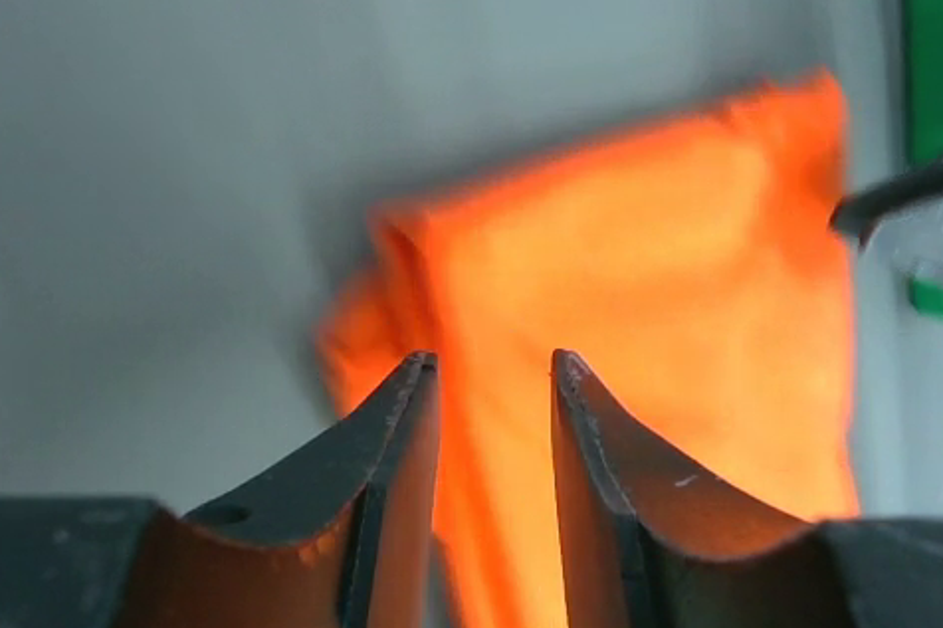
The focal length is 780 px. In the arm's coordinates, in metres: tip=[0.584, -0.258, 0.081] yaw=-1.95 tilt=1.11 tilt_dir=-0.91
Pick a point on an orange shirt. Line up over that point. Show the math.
Orange shirt: pixel (676, 270)
Where the gripper would land: (370, 355)
Gap right in the picture ≈ 0.104 m
Gap up in the picture ≈ 0.020 m
Picture right, in the arm's axes = (cos(yaw), sin(yaw)) = (cos(-1.95), sin(-1.95)) = (-0.370, -0.929)
Picture up, in the arm's axes = (-sin(yaw), cos(yaw)) = (0.929, -0.370)
Move = gap right * picture right + gap up * picture up = 0.104 * (-0.370, -0.929) + 0.020 * (0.929, -0.370) = (-0.020, -0.104) m
New position = tip + move = (0.584, -0.258) + (-0.020, -0.104) = (0.564, -0.362) m
Distance to move = sqrt((-0.020)^2 + (-0.104)^2) = 0.106 m
Lined up before the move (within 0.02 m)? 0.106 >= 0.02, so no
